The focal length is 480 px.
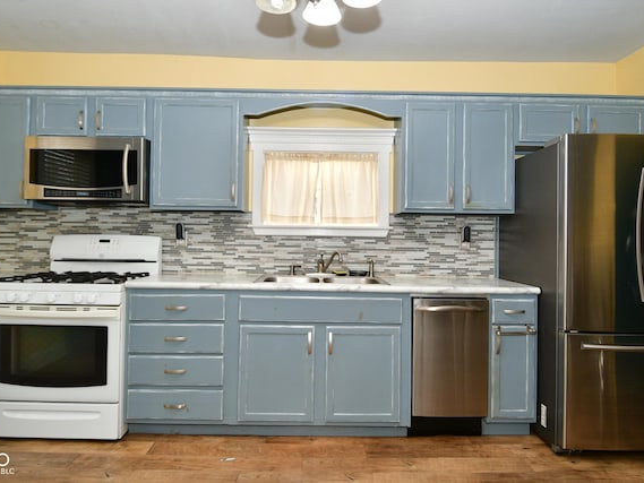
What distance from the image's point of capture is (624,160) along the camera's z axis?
248cm

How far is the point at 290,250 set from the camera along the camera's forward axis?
3.46 metres

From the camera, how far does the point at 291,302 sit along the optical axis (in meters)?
2.78

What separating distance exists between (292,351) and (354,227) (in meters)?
1.02

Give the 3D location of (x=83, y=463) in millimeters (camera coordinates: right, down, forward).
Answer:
(-1217, 1130, 2482)

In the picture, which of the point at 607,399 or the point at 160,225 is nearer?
the point at 607,399

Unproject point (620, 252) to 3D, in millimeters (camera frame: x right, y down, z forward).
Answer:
(1529, 58, 2462)

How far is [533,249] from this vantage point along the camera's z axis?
2.85m

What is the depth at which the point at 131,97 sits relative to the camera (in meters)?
3.13

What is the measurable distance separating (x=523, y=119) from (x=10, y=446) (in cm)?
358

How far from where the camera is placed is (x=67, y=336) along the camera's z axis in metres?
2.71

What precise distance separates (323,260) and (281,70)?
140 cm

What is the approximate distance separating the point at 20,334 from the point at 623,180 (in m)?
3.35

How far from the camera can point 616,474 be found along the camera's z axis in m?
2.41

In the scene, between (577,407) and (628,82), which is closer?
(577,407)

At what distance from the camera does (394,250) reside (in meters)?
3.47

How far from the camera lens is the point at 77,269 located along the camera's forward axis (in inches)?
132

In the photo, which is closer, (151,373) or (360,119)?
(151,373)

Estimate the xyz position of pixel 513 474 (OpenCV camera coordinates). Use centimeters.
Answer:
(95, 116, 241)

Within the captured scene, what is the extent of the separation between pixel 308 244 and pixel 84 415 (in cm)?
172

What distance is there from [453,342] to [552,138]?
1.48 metres
